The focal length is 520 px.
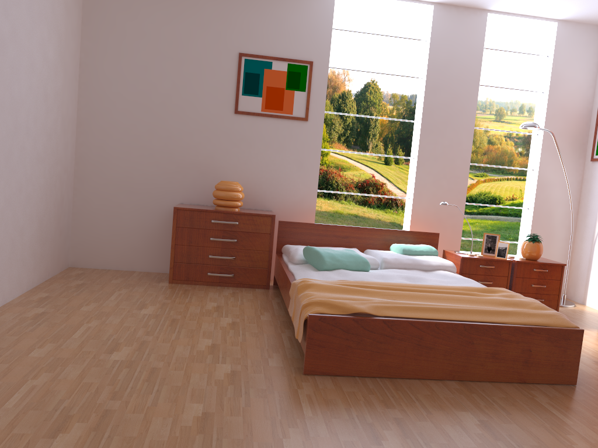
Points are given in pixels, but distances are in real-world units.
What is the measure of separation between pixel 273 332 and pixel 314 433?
47.9 inches

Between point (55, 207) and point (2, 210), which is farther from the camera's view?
point (55, 207)

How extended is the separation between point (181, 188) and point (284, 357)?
2264mm

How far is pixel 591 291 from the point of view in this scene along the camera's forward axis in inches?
186

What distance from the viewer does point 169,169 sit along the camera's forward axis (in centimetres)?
447

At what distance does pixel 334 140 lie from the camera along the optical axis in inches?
265

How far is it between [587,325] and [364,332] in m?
2.44

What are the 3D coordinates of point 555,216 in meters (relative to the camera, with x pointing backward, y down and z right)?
(-4.95, -0.07, 2.45)

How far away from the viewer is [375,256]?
417 cm

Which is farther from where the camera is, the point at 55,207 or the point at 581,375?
the point at 55,207

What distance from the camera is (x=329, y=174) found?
676 centimetres

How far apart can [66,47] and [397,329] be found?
10.7 ft

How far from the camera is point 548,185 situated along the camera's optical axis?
492 centimetres

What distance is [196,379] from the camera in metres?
2.32

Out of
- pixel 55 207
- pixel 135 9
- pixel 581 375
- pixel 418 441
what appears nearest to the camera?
pixel 418 441

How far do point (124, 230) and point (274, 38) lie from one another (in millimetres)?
2102

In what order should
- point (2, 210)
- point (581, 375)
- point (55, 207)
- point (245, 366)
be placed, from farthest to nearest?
point (55, 207) → point (2, 210) → point (581, 375) → point (245, 366)

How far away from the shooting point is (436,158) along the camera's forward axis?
4752 millimetres

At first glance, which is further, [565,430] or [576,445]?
[565,430]

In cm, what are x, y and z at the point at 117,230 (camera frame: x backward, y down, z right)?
(-447, 6, -156)

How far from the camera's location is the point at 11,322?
286cm

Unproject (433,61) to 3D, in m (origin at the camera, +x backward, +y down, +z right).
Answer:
(-4.66, -1.46, 1.21)

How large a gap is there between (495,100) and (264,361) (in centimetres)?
535
